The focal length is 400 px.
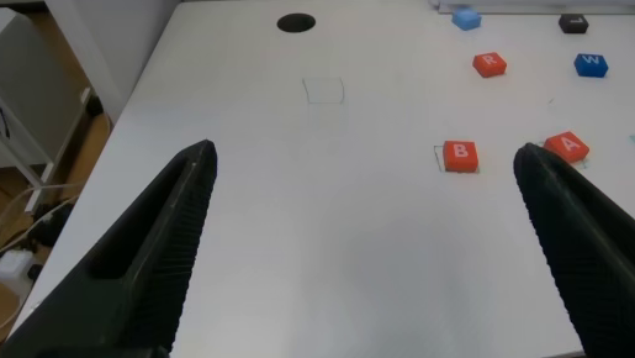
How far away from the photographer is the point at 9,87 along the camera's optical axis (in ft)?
3.78

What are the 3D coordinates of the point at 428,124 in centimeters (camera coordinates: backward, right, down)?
(-44.0, 12.5, -6.1)

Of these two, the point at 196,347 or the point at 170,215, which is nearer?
the point at 170,215

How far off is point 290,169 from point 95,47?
0.26 m

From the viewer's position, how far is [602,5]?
0.57m

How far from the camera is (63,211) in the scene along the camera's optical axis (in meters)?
1.21

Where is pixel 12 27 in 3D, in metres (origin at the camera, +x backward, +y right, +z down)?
(-1.167, -0.883, -0.439)

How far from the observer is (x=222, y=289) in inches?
12.76

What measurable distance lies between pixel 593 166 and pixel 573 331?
0.19 m

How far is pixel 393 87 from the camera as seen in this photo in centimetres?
48.7

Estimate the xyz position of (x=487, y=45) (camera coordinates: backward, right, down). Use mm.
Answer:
(-537, 236, -186)

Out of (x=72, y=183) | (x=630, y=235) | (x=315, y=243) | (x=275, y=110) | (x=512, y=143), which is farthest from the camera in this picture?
(x=72, y=183)

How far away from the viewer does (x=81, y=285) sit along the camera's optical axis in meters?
0.07

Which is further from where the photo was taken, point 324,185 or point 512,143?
point 512,143

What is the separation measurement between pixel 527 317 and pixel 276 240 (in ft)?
0.68

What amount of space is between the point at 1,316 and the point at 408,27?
124.8 centimetres

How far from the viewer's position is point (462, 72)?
0.50 metres

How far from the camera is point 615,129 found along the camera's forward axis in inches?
16.68

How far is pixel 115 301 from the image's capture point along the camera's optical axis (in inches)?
2.82

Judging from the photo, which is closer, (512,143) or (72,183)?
(512,143)

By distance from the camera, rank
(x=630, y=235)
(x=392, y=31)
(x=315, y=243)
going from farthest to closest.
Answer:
1. (x=392, y=31)
2. (x=315, y=243)
3. (x=630, y=235)

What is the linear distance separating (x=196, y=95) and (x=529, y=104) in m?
0.40

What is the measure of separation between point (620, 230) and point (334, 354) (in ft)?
0.79
